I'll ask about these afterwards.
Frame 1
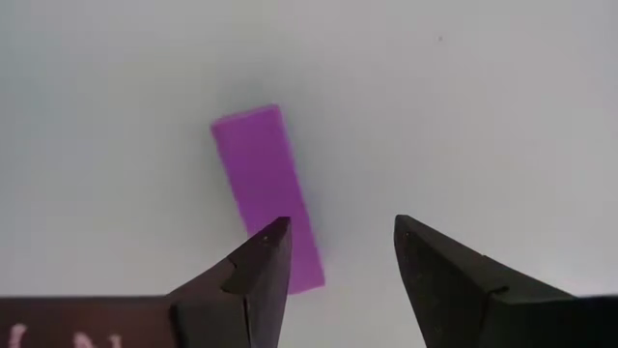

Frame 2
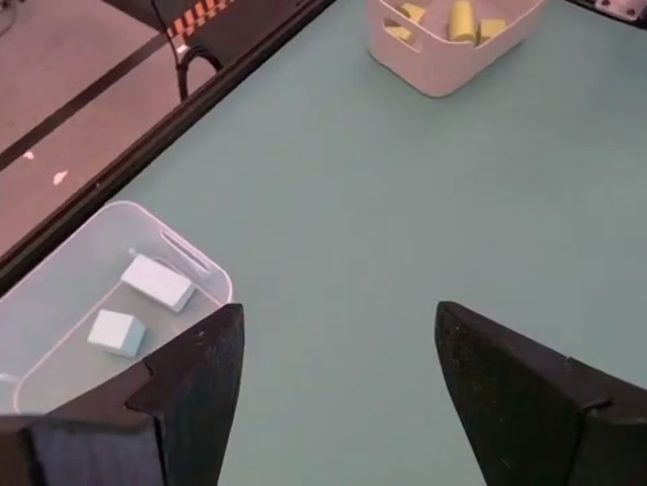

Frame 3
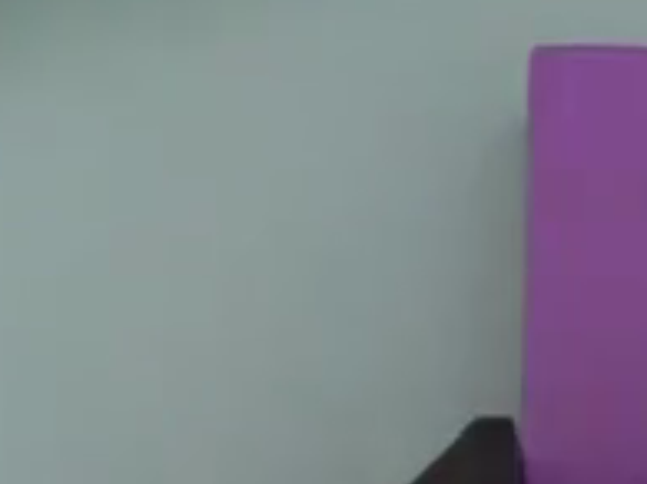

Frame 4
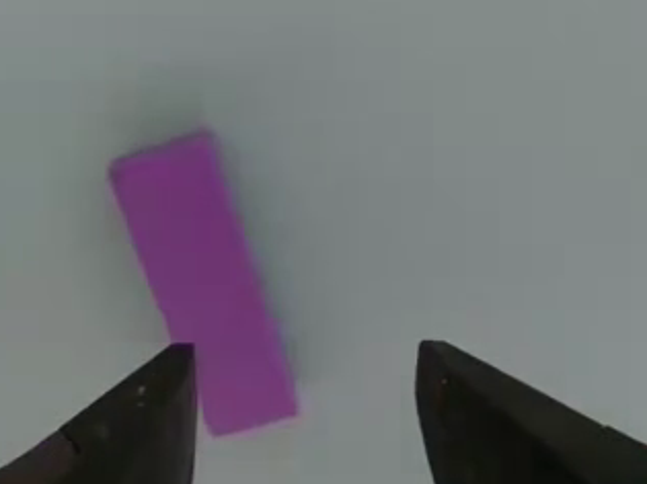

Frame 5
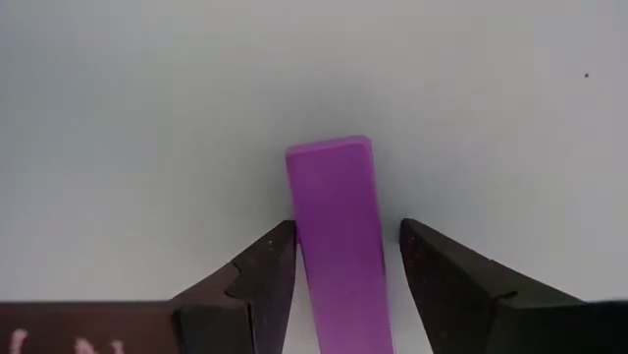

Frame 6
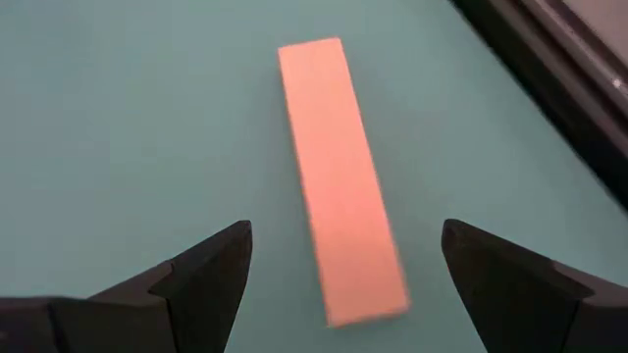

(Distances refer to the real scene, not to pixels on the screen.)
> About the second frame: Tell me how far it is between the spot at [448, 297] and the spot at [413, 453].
13.6 centimetres
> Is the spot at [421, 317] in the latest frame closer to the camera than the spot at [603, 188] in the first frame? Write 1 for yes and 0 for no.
1
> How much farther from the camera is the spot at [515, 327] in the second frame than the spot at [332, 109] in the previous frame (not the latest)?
28.6 centimetres
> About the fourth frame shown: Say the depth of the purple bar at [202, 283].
15.3 centimetres
